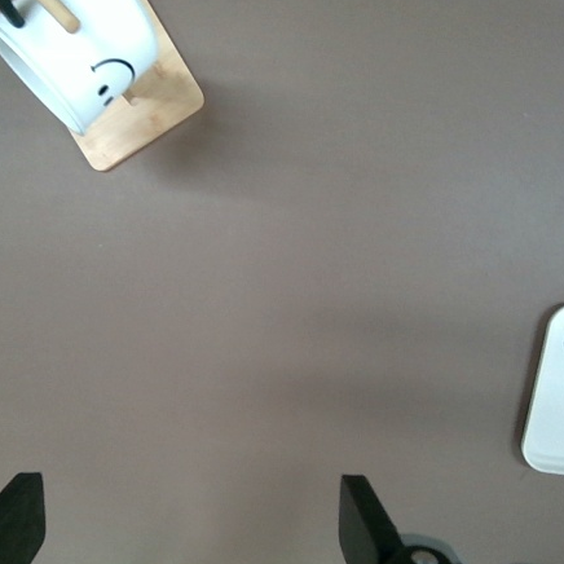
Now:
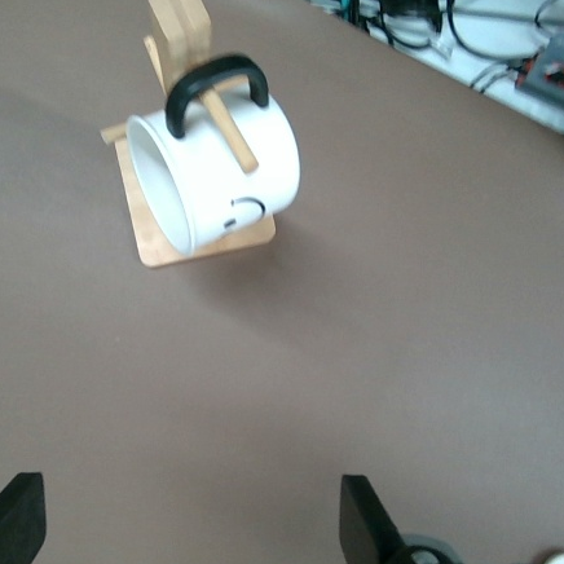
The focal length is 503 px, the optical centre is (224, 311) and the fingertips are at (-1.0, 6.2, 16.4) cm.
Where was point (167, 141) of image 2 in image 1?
[11, 33]
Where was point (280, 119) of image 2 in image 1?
out of view
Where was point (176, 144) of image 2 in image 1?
[19, 32]
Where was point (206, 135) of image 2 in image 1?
[43, 14]
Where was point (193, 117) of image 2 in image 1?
[24, 3]
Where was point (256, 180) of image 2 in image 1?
[103, 40]
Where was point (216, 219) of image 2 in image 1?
[87, 90]
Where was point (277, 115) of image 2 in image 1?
out of view
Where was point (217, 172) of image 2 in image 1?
[62, 44]
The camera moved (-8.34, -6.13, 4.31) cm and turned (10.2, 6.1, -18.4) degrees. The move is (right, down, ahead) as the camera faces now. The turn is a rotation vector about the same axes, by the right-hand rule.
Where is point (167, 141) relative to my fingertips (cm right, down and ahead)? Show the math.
Same point in image 1: (11, 33)
Lens distortion: small
Corrected for the turn = (11, 33) rotated by (-10.2, -6.1, 18.4) degrees = (50, 74)
Shift in x = 50 - 167 = -117 px
Pixels from centre = 50 - 224 = -174 px
Depth = (focal length · move right - pixels from centre · move ahead) / shift = (503 · (-8.34) - (-174) · 4.31) / (-117) = (-4195.02 - (-749.94)) / (-117) = -3445.08 / (-117) = 29.4 cm
Right of the camera = (x - centre x) · depth / focal length = (167 - 224) · 29.4 / 503 = -3.3 cm
Down from the camera = (y - centre y) · depth / focal length = (141 - 311) · 29.4 / 503 = -9.9 cm
From the fingertips = (right, down, depth) - fingertips = (-3.3, -9.9, 29.4) - (-1.0, 6.2, 16.4) = (-2.3, -16.1, 13.0) cm
Would closing now pinch that exact spot? no
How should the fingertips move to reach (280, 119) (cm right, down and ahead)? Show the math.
Same point in image 1: out of view, so can't triangulate
Depth ≈ 31.0 cm
Right of the camera = (x - centre x) · depth / focal length = (280 - 224) · 31.0 / 503 = 3.5 cm
Down from the camera = (y - centre y) · depth / focal length = (119 - 311) · 31.0 / 503 = -11.8 cm
From the fingertips = (right, down, depth) - fingertips = (3.5, -11.8, 31.0) - (-1.0, 6.2, 16.4) = (4.5, -18.0, 14.6) cm
Would closing now pinch that exact spot? no
